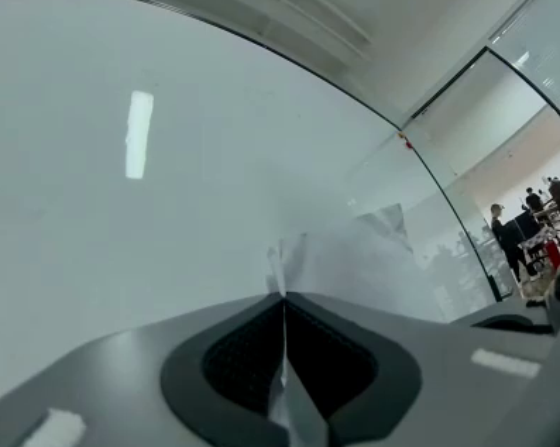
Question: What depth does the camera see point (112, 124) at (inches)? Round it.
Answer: 4in

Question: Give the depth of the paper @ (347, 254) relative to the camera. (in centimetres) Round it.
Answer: 15cm

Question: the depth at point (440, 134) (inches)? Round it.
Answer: 78in

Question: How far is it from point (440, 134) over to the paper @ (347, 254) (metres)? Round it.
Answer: 2.78m

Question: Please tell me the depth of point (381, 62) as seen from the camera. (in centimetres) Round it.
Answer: 178cm

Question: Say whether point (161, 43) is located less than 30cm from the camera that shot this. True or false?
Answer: True

